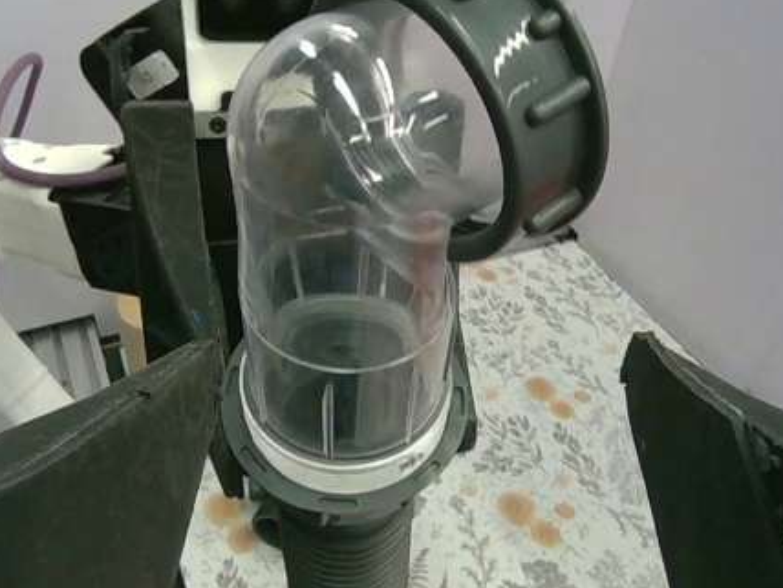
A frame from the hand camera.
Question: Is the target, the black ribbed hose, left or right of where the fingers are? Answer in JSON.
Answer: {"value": "left"}

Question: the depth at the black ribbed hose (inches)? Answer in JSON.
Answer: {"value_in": 9.4}

